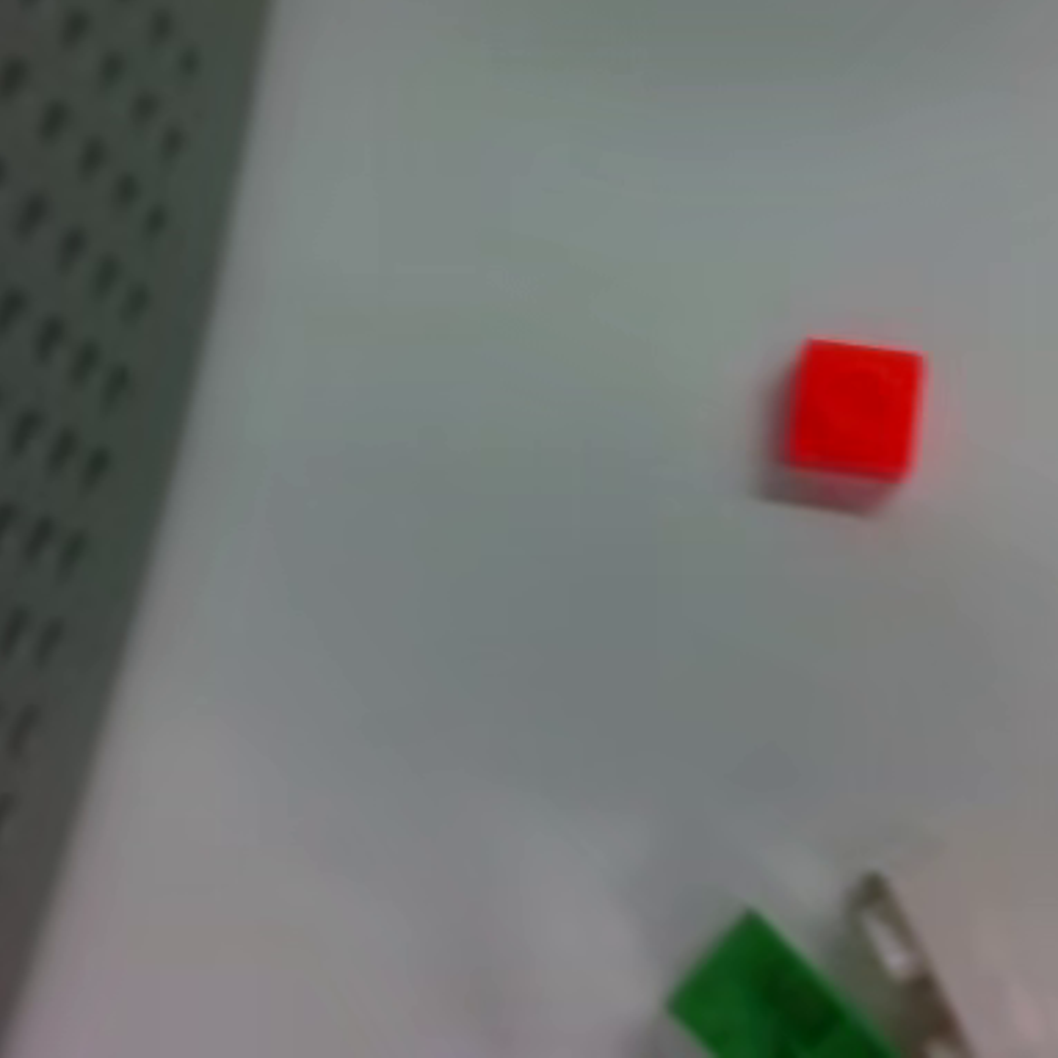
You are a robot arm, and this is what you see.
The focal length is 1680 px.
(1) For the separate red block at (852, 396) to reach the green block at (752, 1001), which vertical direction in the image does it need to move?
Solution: Down.
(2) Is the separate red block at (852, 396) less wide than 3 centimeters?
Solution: Yes.
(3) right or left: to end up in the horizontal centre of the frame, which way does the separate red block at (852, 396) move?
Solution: Left.
